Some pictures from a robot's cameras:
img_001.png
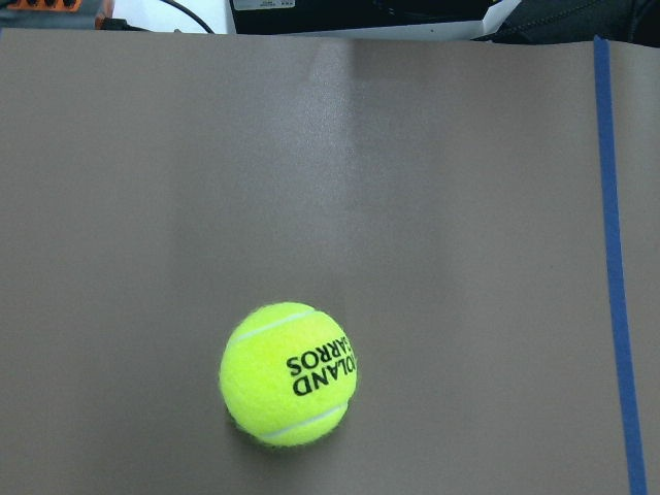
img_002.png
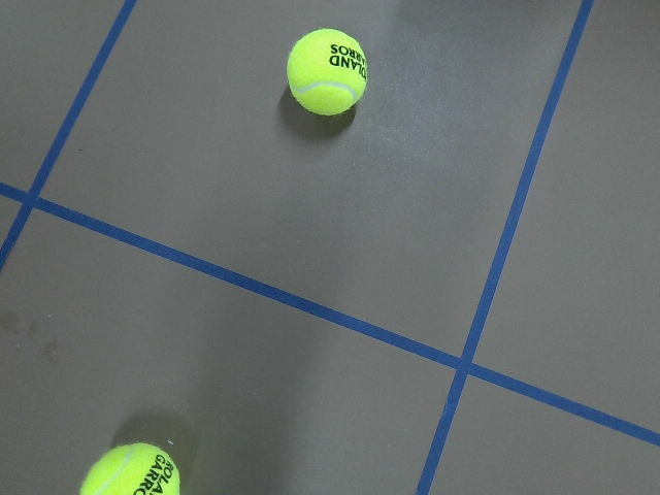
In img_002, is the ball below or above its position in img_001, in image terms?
above
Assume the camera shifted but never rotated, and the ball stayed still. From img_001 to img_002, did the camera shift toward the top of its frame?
no
